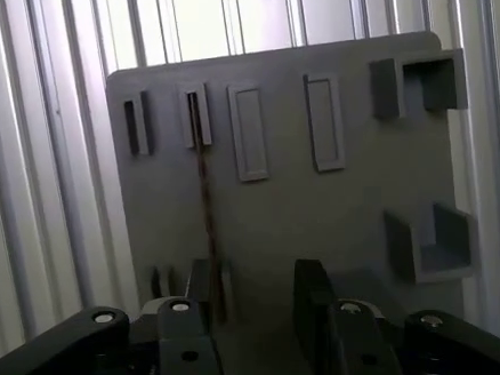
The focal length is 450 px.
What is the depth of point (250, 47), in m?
0.28
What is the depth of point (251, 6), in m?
0.28
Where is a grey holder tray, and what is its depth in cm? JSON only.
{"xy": [327, 142], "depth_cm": 27.1}
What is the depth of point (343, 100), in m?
0.28
